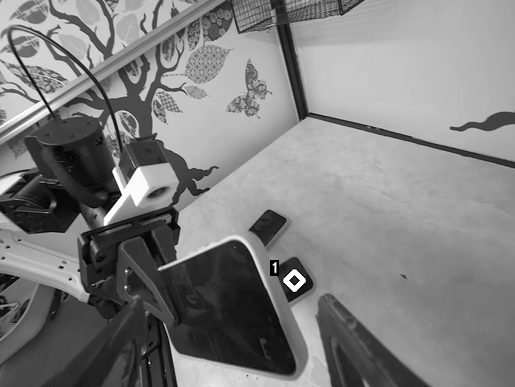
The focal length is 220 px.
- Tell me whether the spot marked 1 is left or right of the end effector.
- right
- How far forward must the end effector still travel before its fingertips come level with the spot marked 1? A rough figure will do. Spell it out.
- nine inches
